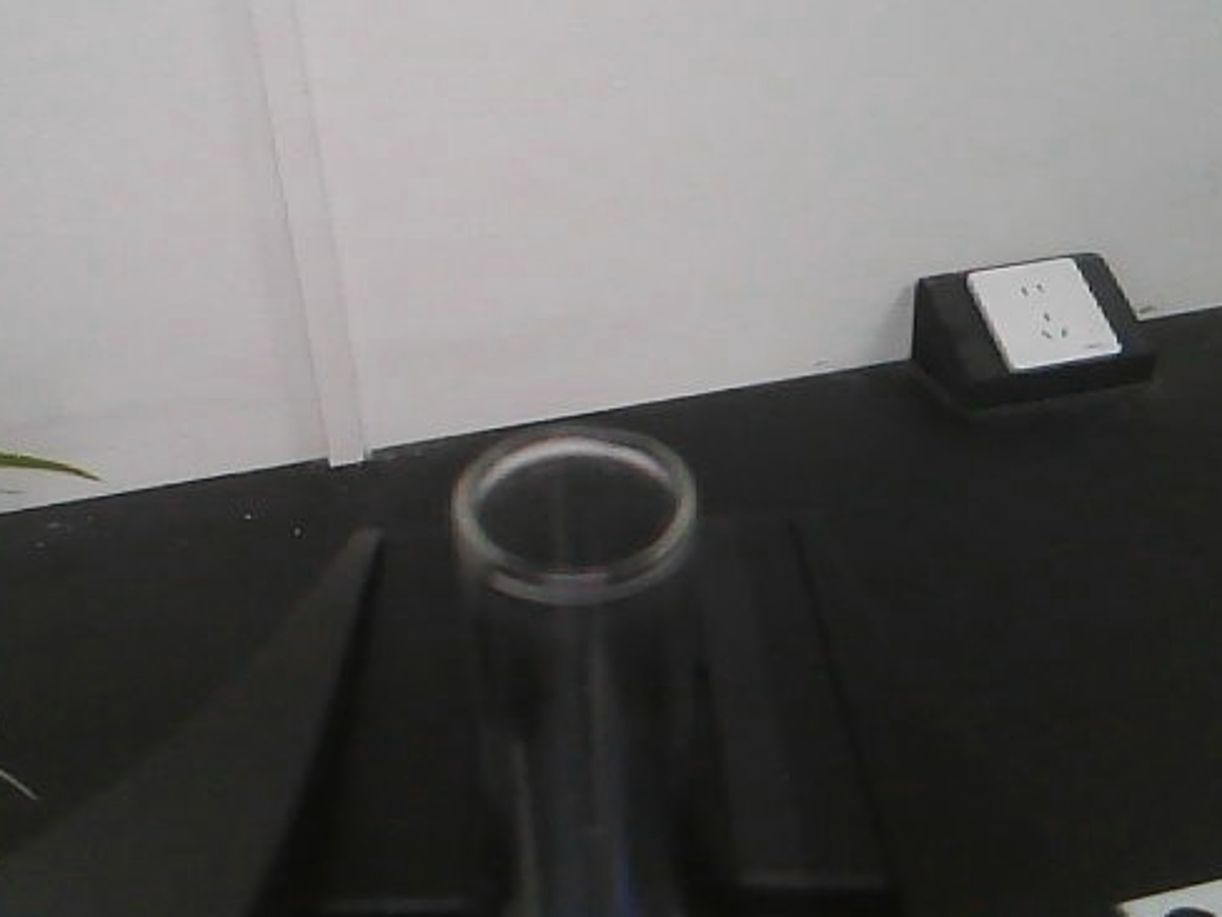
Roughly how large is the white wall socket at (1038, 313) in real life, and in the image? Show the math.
Actual size ≈ 8.3 cm
Edge pixels: (987, 323), (1096, 303)
Size in pixels = √((1096 - 987)² + (323 - 303)²) = 111 px
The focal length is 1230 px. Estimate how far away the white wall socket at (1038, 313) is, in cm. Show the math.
Distance = focal length × actual size / size in pixels = 1230 × 8.3 / 111 = 92.0 cm
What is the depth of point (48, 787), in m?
0.601
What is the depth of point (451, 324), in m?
0.844
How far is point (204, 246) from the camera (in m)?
0.780
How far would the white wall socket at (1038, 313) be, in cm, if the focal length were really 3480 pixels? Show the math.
Distance = focal length × actual size / size in pixels = 3480 × 8.3 / 111 = 260.2 cm
